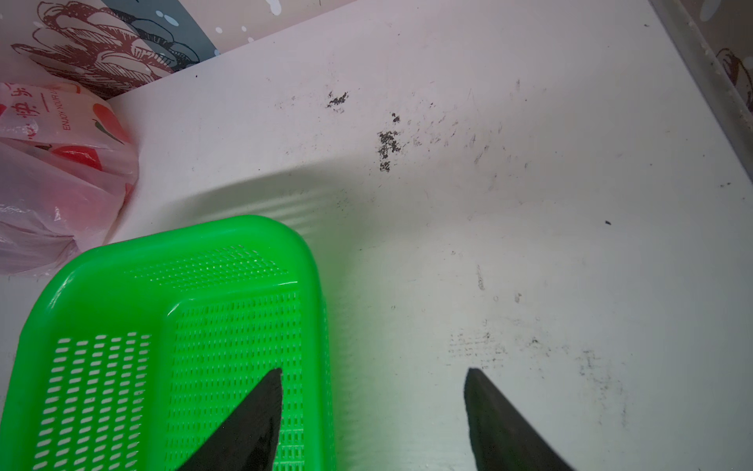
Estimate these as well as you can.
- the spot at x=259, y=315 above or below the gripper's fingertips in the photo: Above
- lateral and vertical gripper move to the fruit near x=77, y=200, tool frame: Left 36 cm / down 2 cm
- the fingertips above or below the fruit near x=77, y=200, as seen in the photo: Below
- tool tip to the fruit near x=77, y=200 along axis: 24 cm
